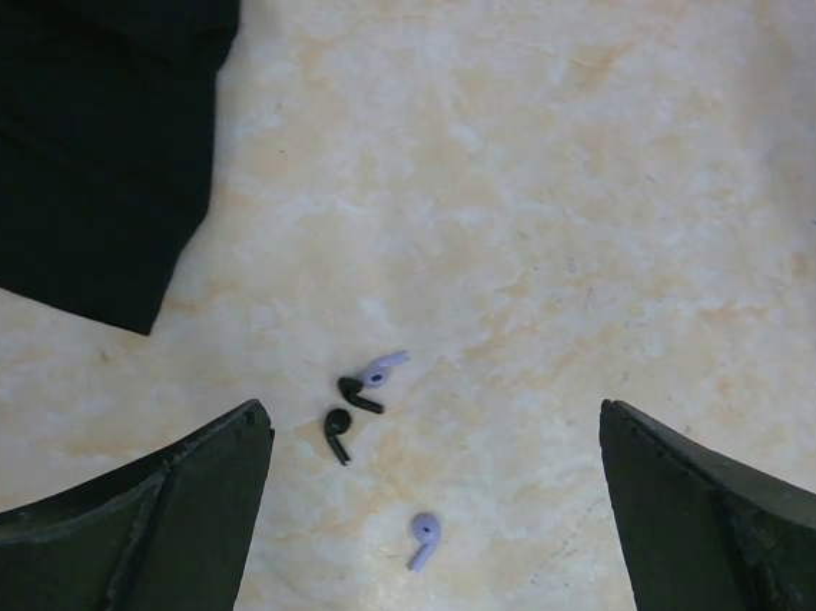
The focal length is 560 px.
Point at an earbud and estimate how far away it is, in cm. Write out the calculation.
Pixel: (427, 528)
Endpoints: (423, 566), (428, 514)
Size in pixels = √((428 - 423)² + (566 - 514)²) = 52 px
Physical size ≈ 3.0 cm
Distance from the camera = focal length · physical size / size in pixels = 560 · 3.0 / 52 = 32.3 cm
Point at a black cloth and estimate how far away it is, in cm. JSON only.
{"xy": [92, 92], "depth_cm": 31.3}
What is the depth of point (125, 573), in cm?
8.1
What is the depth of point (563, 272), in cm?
36.9
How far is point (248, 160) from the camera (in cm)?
34.8
